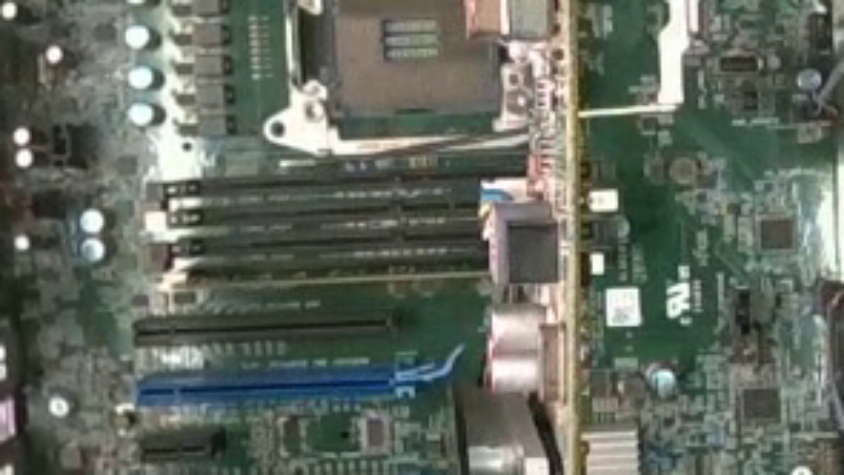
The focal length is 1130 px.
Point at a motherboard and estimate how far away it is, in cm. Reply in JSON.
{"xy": [319, 184], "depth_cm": 38.6}
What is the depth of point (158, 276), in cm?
38.7
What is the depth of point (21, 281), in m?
0.392
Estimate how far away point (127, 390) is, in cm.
39.4
